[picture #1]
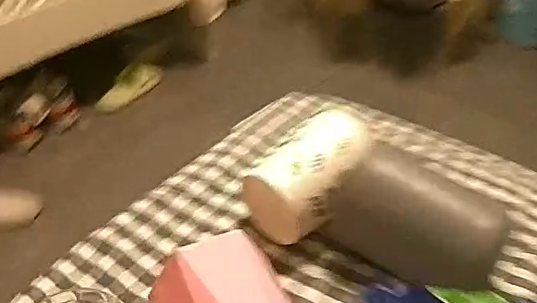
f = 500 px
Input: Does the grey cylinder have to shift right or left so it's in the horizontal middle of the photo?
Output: left
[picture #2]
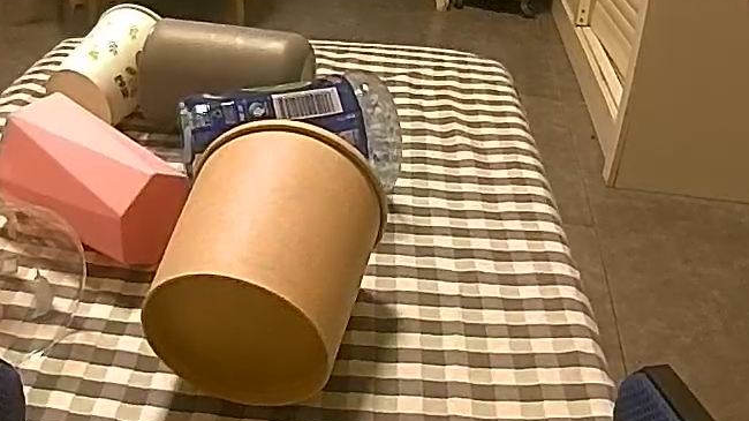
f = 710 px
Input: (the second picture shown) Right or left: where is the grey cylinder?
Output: left
